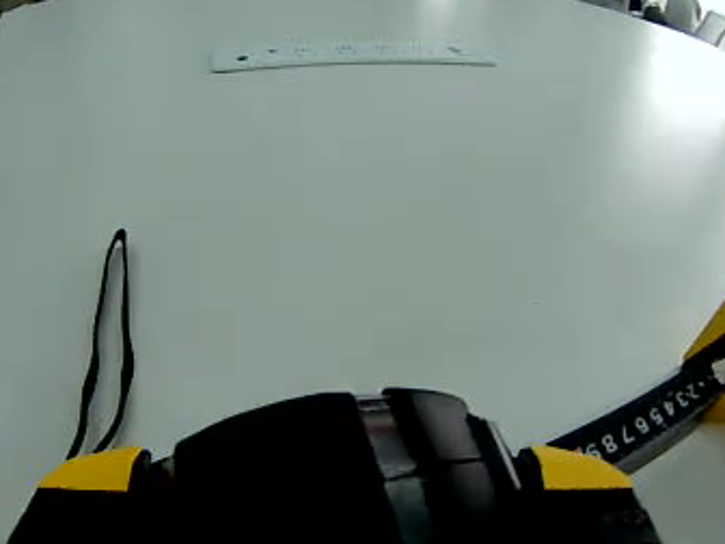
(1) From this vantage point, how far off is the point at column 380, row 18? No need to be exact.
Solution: 0.53m.
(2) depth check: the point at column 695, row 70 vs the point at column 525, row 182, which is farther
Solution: The point at column 695, row 70.
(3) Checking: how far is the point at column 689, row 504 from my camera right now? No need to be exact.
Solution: 0.14m.
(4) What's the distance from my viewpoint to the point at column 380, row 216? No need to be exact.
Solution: 0.24m.
